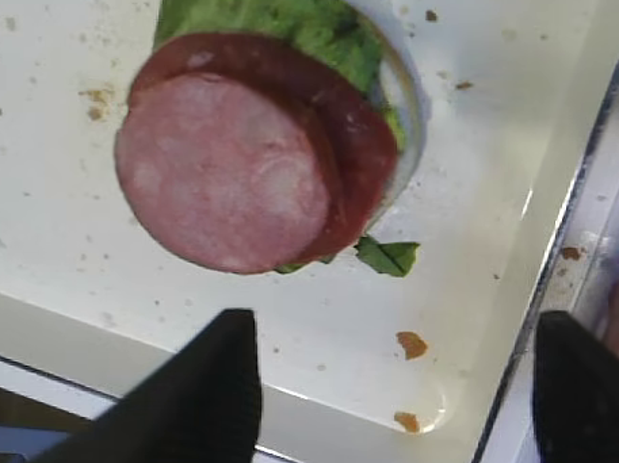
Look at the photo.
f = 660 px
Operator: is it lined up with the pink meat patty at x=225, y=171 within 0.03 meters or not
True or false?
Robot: false
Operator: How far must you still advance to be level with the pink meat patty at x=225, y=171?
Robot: about 7.8 centimeters
